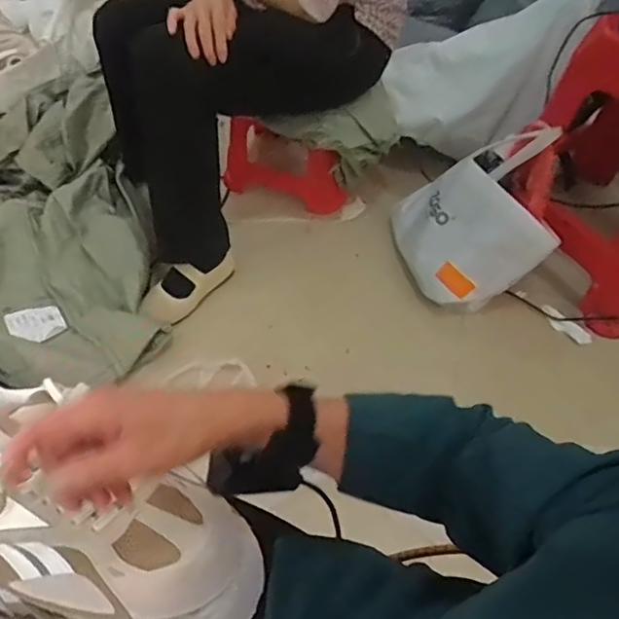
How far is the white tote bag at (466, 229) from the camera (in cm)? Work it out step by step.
Endpoints: (395, 246), (560, 133)
Real span: about 38.9 cm
Apparent span = sqrt((560 - 395)^2 + (246 - 133)^2) = 200 px
Focal length: about 570 px
Distance = focal length * real span / apparent span = 570 * 38.9 / 200 = 110.9 cm
